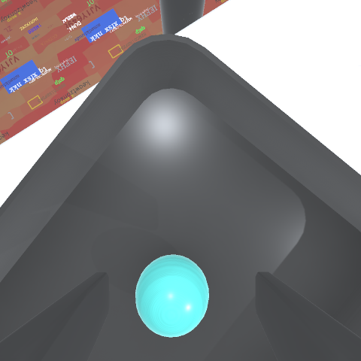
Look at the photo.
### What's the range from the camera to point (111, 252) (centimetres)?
I'd say 14.3 cm.

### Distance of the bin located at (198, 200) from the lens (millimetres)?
Estimated at 142 mm.

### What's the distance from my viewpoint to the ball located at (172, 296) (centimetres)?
Its depth is about 10.5 cm.

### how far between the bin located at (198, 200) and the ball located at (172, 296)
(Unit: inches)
Just about 2.3 in.

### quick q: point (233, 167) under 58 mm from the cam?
no

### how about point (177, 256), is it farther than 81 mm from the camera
yes

